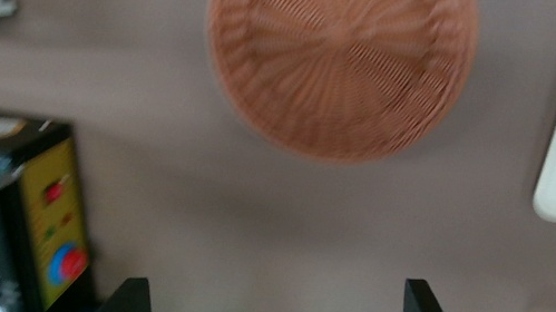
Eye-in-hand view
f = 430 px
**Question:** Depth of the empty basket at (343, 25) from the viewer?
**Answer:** Approximately 0.514 metres.

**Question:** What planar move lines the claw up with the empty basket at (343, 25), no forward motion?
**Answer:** That's 0.051 metres right and 0.137 metres up.

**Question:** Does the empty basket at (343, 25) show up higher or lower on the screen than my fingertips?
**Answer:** In the photo, the empty basket at (343, 25) appears higher than the fingertips.

